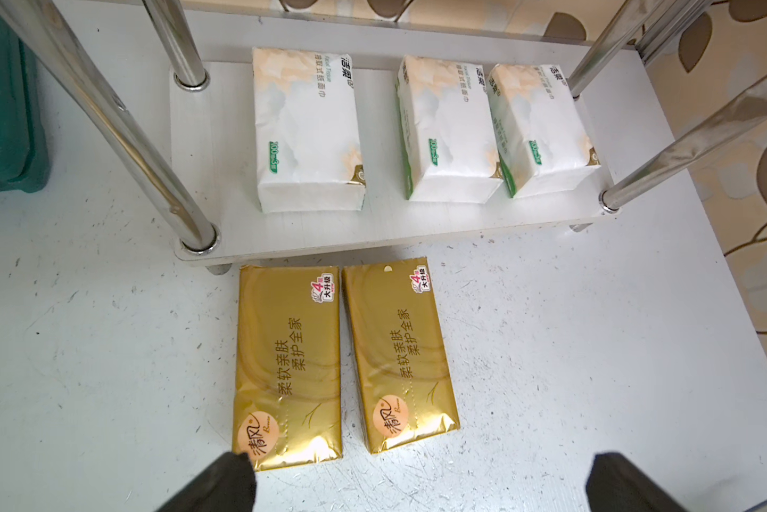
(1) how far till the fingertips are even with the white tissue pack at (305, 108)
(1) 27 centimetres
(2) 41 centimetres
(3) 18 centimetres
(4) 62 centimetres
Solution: 1
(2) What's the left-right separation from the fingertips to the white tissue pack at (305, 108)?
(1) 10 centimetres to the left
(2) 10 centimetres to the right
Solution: 1
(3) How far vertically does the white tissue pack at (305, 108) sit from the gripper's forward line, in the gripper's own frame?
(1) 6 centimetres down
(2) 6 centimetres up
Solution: 2
